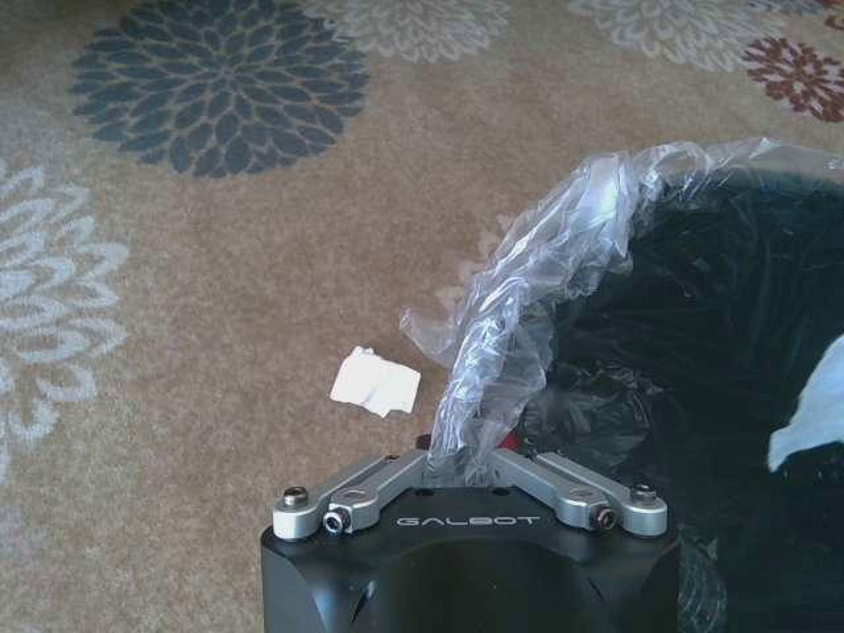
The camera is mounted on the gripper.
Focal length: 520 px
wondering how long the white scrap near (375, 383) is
approximately 0.077 m
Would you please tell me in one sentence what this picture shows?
A black and silver gripper is holding the rim of a clear plastic liner in a dark container, with a crumpled white scrap lying nearby on a tan carpet with floral designs.
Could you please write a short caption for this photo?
A robotic gripper grasps the edge of a clear plastic bag above a patterned carpet.
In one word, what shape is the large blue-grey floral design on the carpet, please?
Round
